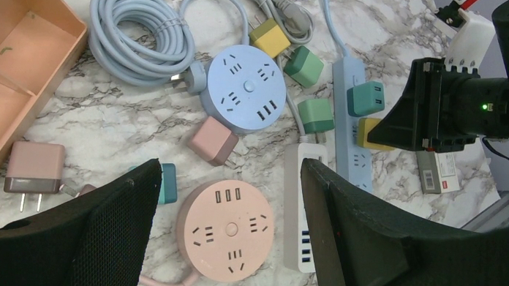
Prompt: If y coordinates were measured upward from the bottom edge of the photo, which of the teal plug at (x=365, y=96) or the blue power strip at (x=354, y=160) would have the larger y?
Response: the teal plug

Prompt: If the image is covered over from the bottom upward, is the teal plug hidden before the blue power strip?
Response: no

